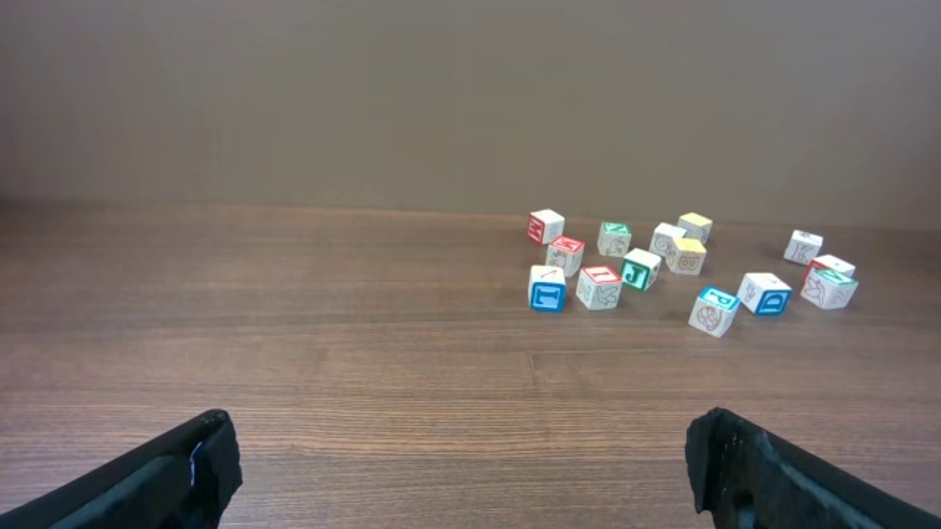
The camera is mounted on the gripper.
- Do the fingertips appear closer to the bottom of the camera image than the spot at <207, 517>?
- No.
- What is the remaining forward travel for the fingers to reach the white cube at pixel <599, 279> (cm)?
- ~32.0 cm.
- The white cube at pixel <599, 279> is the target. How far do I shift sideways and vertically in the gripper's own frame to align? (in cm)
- 11.8 cm right; 13.3 cm down.
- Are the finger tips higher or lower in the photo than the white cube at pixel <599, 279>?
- Lower.
